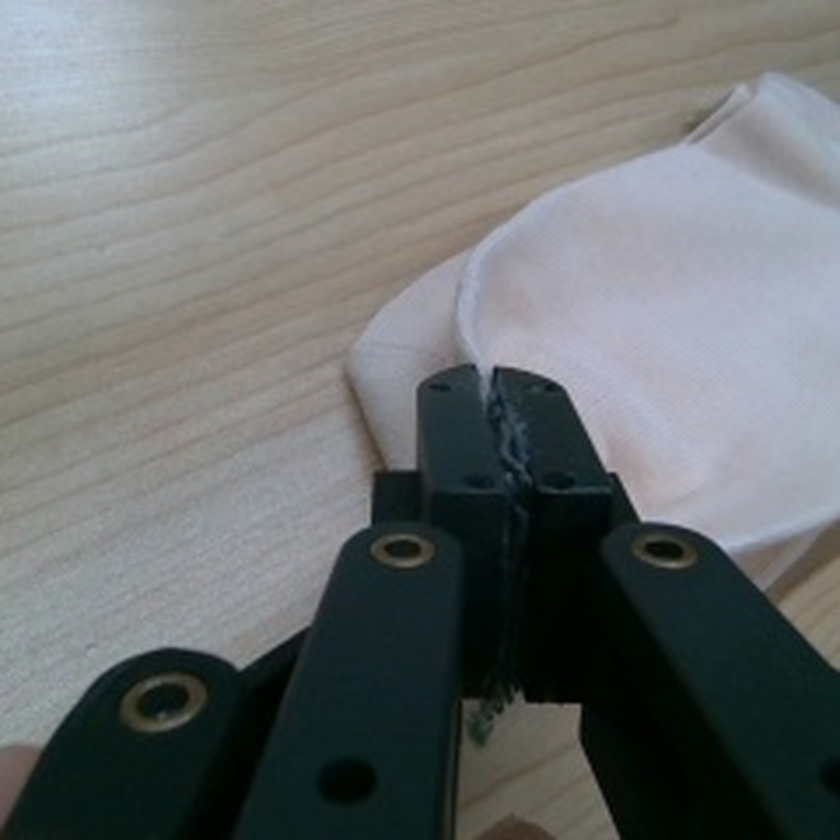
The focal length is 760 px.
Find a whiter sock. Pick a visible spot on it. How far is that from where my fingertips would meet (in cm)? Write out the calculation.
Where the fingertips would meet: pixel (474, 470), depth: about 11.4 cm
Whiter sock: pixel (771, 295), depth: about 16.3 cm
Forward = object depth - fingertip depth = 16.3 - 11.4 = 4.9 cm
Right of the fingertips: about 6.8 cm
Down from the fingertips: about -3.4 cm
Straight-line distance = sqrt(forward^2 + right^2 + down^2) = sqrt(4.9^2 + 6.8^2 + (-3.4)^2) = 9.0 cm
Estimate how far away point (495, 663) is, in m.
0.082
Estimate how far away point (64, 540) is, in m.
0.105
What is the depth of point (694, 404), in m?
0.137
